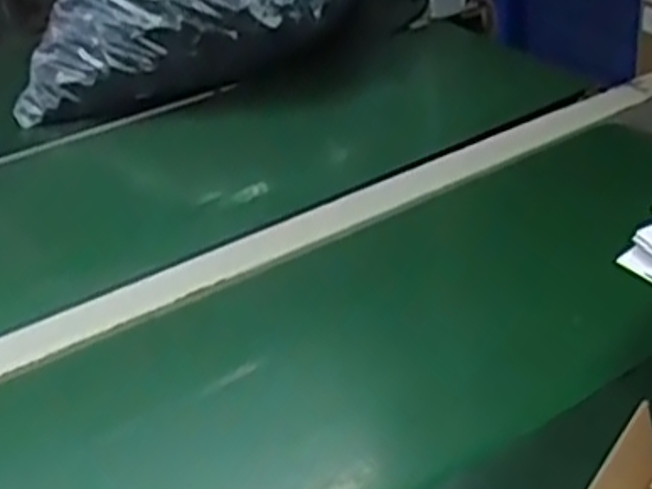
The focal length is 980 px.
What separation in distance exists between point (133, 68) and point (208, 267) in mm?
255

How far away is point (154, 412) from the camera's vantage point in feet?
1.980

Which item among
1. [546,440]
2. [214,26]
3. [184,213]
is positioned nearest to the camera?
[546,440]

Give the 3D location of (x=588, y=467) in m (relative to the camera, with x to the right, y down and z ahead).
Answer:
(0.134, 0.114, 0.497)

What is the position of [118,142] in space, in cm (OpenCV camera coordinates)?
(-18.8, -9.3, 90.3)

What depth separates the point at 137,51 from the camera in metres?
0.872

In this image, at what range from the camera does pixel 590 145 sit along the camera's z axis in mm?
799

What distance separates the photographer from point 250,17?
86.7 cm

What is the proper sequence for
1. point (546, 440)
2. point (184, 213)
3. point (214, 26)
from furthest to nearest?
point (184, 213), point (214, 26), point (546, 440)

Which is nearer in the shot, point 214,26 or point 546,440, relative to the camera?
point 546,440

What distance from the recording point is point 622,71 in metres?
2.169

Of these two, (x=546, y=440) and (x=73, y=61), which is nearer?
(x=546, y=440)

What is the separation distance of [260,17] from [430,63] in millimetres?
249

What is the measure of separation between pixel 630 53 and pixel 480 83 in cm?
122.1

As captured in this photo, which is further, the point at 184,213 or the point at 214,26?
the point at 184,213

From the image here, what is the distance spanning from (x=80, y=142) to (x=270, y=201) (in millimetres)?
195

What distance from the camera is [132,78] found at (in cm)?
87.9

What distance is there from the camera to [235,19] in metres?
0.868

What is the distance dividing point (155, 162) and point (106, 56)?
10.9 cm

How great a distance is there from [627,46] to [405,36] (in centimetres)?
120.7

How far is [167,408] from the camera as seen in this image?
1.997 feet

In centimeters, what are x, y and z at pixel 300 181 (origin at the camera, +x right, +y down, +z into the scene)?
(-2.5, -6.3, 97.7)

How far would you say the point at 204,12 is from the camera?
2.838 feet
